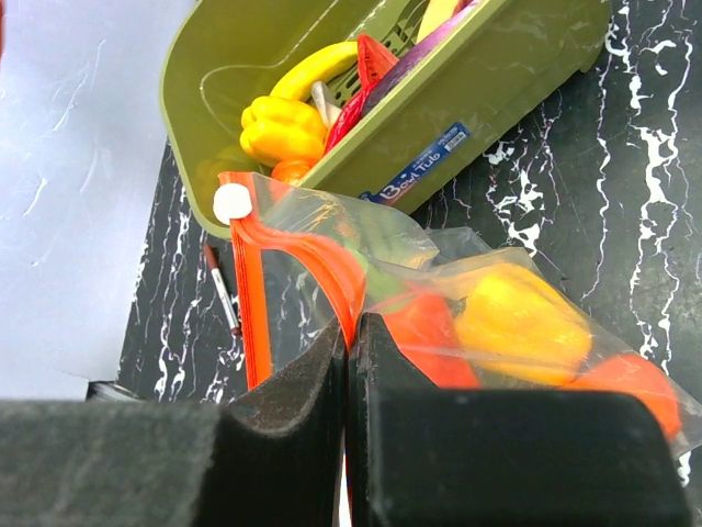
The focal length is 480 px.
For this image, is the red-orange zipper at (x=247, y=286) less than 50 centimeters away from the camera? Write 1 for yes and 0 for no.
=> 1
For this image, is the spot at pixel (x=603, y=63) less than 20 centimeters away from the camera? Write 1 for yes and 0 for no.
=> 0
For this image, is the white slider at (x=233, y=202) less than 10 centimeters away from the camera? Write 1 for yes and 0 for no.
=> 0
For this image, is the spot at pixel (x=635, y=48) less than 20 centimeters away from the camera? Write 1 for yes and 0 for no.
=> 0
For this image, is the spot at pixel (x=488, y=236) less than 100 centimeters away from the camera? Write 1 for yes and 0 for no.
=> 1
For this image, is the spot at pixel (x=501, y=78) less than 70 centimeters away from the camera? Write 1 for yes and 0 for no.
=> 1
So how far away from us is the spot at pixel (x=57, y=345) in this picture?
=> 73.1 centimeters
